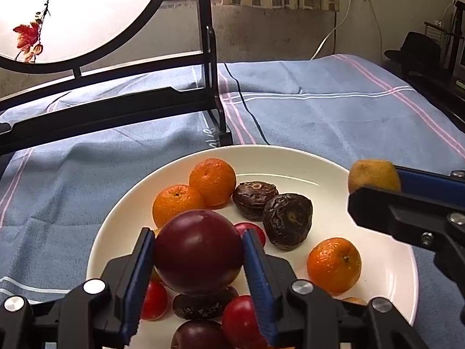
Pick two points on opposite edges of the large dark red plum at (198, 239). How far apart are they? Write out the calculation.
Actual span ≈ 3.6 cm
Opposite edges: (198, 209), (198, 294)
Apparent span = 294 - 209 = 85 px
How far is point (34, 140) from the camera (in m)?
0.34
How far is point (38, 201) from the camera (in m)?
0.28
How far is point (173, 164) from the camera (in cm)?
26.7
